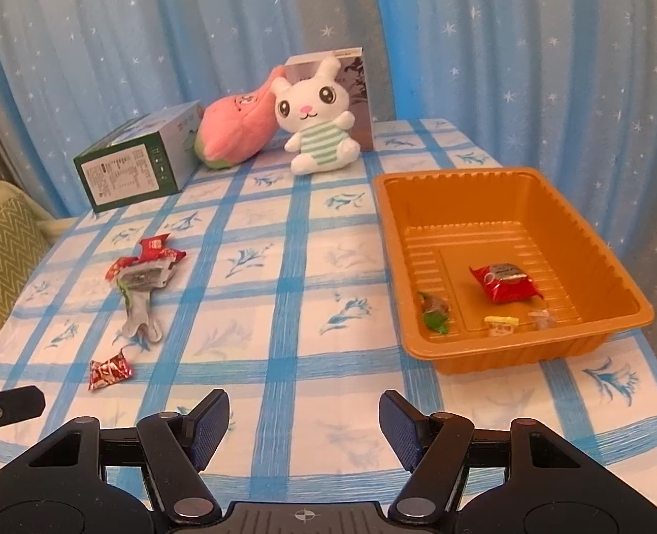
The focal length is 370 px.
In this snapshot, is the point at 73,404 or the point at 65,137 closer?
the point at 73,404

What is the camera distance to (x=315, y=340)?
346 mm

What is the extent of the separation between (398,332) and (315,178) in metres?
0.349

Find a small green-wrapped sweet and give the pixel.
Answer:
(435, 312)

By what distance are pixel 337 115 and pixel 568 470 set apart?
1.951ft

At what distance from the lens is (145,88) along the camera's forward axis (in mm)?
891

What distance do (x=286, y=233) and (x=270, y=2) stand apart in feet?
2.176

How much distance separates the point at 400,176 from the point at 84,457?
43.6cm

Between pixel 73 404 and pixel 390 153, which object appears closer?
pixel 73 404

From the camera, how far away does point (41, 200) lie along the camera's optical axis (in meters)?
1.248

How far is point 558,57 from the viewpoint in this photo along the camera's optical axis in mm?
610

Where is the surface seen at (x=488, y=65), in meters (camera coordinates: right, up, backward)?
(0.356, 0.451, -0.703)

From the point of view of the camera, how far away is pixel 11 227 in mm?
995

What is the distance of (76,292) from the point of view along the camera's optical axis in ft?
1.535

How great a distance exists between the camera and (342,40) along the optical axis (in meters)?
0.721

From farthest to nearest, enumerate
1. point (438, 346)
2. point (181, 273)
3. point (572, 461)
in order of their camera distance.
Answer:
point (181, 273) → point (438, 346) → point (572, 461)

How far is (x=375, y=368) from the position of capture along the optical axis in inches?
12.25

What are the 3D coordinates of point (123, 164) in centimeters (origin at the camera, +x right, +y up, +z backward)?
(-37.7, 20.2, -62.0)

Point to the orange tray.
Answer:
[514,266]
